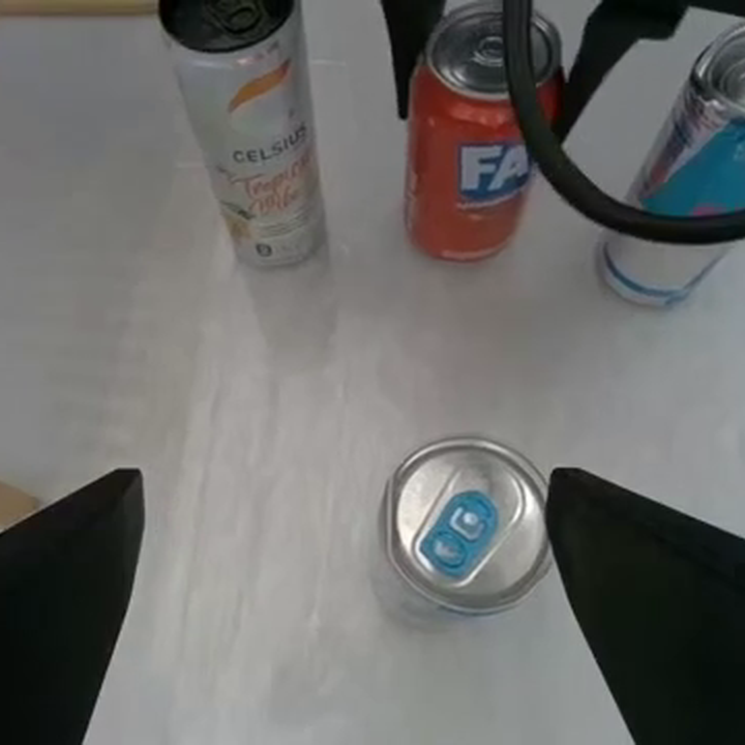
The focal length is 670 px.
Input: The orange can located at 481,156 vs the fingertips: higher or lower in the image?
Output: Higher.
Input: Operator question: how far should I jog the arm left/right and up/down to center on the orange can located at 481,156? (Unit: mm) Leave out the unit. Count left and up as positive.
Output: [-76, 48]
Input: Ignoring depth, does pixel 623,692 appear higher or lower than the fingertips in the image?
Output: Lower.
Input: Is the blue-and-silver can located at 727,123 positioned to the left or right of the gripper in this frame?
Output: right
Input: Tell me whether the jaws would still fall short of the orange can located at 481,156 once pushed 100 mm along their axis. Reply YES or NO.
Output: YES.
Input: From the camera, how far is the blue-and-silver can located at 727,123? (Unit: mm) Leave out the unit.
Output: 241
